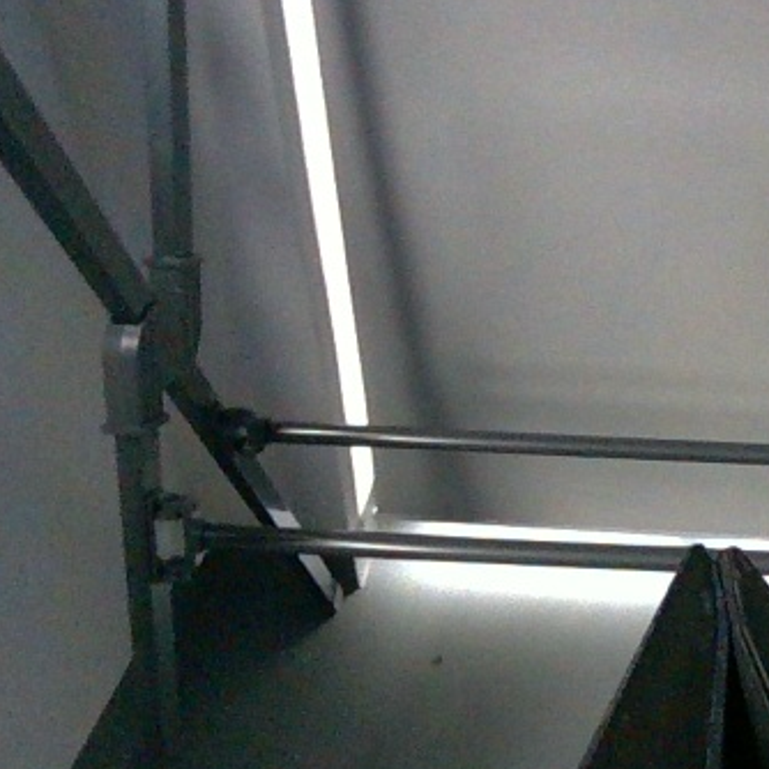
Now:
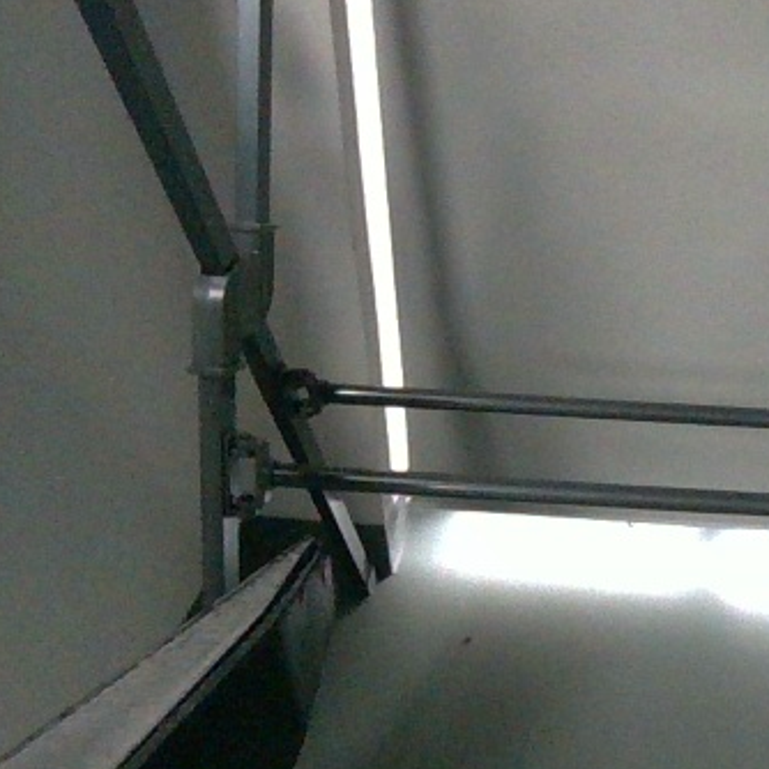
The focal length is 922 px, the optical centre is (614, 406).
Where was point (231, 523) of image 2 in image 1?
[160, 589]
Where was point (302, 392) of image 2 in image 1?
[242, 432]
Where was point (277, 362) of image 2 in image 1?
[212, 402]
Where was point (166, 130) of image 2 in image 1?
[51, 171]
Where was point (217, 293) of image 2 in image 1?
[131, 342]
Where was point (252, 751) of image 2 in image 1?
on the gripper
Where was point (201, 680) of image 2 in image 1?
on the gripper
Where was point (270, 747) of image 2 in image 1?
on the gripper
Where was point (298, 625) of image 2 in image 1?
on the gripper
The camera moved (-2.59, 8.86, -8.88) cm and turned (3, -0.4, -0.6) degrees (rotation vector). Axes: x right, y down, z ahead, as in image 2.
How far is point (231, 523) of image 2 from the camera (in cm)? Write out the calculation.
In image 1: (160, 589)
Lens distortion: small
Corrected for the turn = (160, 589) rotated by (-3, 0.4, 0.6) degrees = (161, 634)
Disparity in y = 634 - 523 = 111 px
Pixels from centre = 634 - 406 = 228 px
Depth = (focal length × move down - pixels from centre × move ahead) / disparity = (922 × 8.86 - 228 × (-8.88)) / 111 = (8168.92 - (-2024.64)) / 111 = 10193.56 / 111 = 91.8 cm
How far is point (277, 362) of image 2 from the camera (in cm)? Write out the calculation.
In image 1: (212, 402)
Lens distortion: small
Corrected for the turn = (212, 402) rotated by (-3, 0.4, 0.6) degrees = (219, 446)
Disparity in y = 446 - 362 = 84 px
Pixels from centre = 446 - 406 = 40 px
Depth = (focal length × move down - pixels from centre × move ahead) / disparity = (922 × 8.86 - 40 × (-8.88)) / 84 = (8168.92 - (-355.2)) / 84 = 8524.12 / 84 = 101.5 cm
